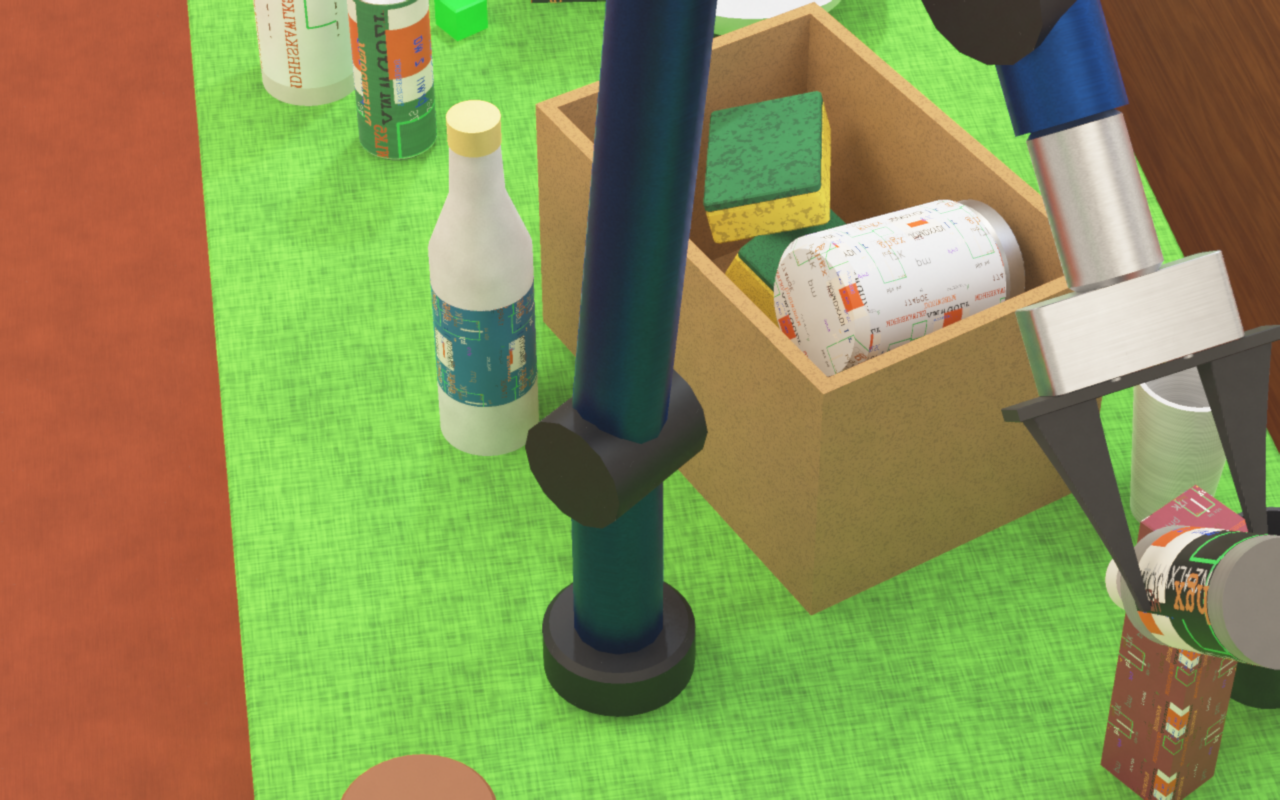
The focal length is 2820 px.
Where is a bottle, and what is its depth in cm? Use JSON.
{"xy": [482, 295], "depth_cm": 160.9}
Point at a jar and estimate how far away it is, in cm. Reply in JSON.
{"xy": [894, 280], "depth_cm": 155.0}
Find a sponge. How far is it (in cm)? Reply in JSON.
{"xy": [768, 168], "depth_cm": 165.5}
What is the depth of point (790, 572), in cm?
160.0
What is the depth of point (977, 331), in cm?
152.3
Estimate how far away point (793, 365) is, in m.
1.500
